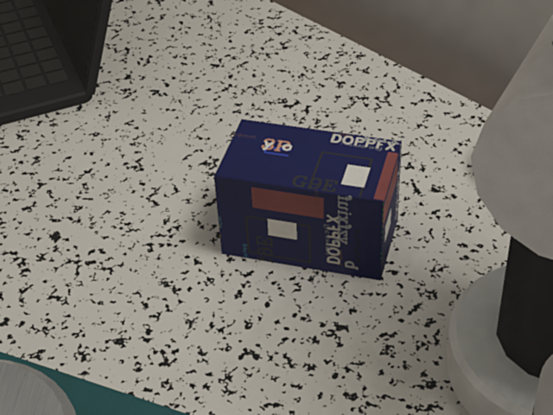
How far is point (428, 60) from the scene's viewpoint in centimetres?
98.7

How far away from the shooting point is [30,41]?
38.18 inches

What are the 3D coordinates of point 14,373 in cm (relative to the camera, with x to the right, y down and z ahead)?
(-9.7, 6.1, 39.7)

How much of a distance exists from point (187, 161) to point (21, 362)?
42.1cm

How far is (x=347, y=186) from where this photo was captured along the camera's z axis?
0.71 m

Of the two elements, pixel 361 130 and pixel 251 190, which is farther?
pixel 361 130

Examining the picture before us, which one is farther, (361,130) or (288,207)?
(361,130)

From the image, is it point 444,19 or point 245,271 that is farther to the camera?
point 444,19

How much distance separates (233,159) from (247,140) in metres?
0.02

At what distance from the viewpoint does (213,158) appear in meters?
0.85

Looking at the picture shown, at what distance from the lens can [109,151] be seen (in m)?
0.87

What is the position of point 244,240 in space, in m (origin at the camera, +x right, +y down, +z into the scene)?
(-0.022, 0.023, 0.758)

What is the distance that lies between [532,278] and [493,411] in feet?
0.30

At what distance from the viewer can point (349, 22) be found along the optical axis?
40.93 inches

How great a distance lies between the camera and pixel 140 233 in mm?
794

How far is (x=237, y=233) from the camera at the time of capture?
75.5 centimetres

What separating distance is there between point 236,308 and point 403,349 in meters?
0.12

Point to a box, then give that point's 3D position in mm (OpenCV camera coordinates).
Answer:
(308, 198), at (22, -6, 714)
